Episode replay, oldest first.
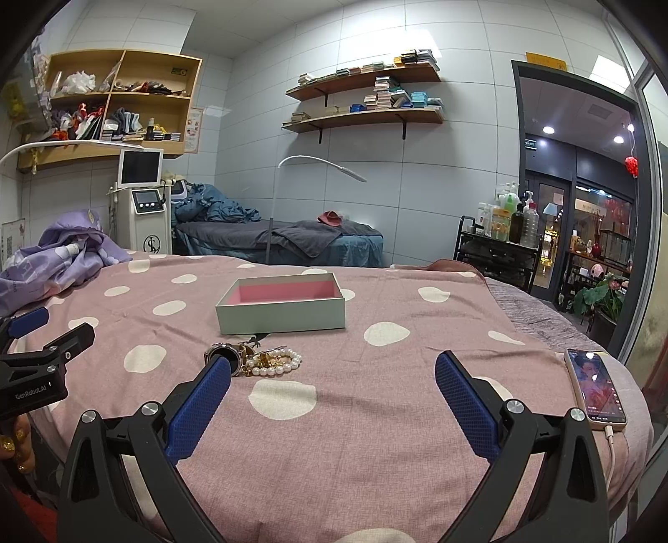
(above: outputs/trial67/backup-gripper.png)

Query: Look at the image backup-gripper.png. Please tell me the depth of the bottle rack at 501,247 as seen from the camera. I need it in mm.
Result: About 820 mm
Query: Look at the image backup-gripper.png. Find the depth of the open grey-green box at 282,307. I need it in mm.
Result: About 370 mm
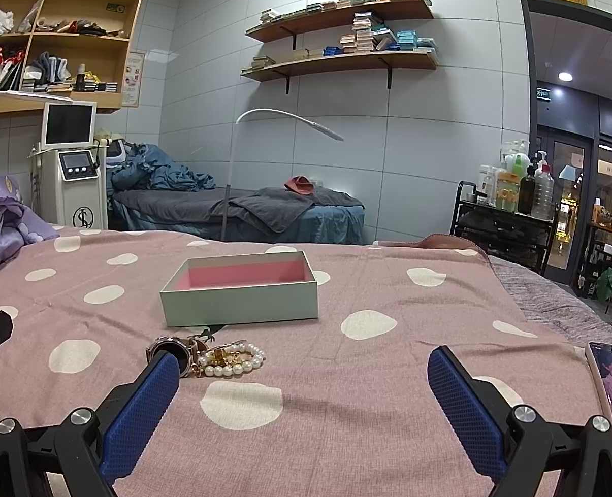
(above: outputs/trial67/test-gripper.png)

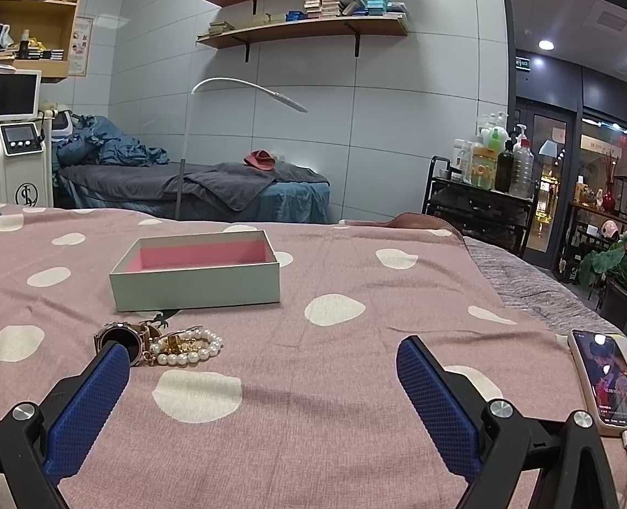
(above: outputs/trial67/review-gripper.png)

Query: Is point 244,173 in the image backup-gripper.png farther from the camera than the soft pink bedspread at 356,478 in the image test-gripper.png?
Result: Yes
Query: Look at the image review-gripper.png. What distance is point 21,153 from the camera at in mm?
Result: About 1065 mm
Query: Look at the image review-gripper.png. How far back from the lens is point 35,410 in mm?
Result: About 53 mm
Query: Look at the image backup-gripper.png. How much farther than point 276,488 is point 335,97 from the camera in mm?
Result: About 1477 mm
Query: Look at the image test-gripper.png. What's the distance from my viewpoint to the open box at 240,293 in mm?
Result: About 366 mm
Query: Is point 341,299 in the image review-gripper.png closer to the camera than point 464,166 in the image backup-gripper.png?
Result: Yes
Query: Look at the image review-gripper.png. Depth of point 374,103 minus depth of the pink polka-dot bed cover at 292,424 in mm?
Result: About 1252 mm
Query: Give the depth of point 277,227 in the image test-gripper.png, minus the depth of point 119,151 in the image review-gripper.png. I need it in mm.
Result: -613 mm
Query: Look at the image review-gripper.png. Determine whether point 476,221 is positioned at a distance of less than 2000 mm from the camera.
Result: Yes
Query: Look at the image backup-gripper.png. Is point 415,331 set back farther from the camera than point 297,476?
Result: Yes
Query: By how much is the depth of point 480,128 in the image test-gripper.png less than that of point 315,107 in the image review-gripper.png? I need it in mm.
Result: 376 mm
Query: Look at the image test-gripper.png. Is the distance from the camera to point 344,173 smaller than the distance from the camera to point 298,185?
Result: No
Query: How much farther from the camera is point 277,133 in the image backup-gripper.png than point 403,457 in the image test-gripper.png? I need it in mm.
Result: 1857 mm
